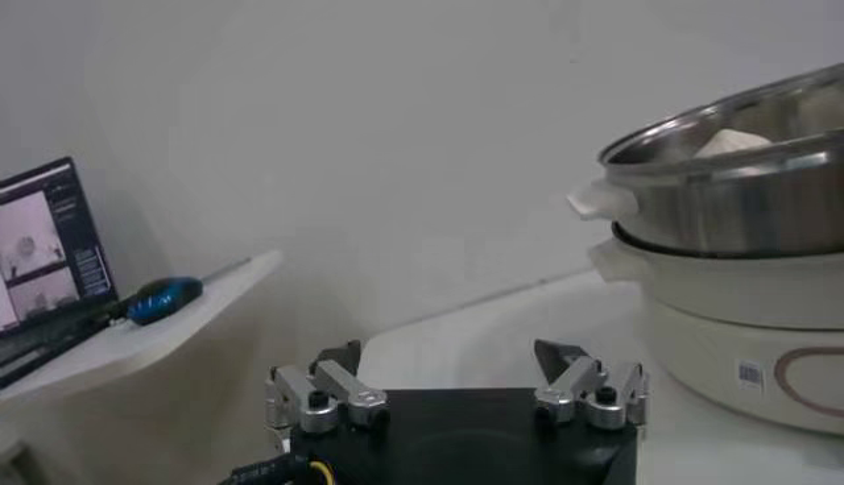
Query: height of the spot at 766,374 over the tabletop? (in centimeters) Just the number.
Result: 5.7
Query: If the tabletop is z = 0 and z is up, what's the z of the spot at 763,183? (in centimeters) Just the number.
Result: 19.8
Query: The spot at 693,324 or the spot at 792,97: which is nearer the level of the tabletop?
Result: spot at 693,324
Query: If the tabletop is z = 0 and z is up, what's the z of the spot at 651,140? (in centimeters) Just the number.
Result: 20.9
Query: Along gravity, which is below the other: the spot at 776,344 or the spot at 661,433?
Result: spot at 661,433
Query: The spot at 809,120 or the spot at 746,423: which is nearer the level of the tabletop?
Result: spot at 746,423
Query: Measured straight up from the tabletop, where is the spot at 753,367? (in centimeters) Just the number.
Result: 6.0
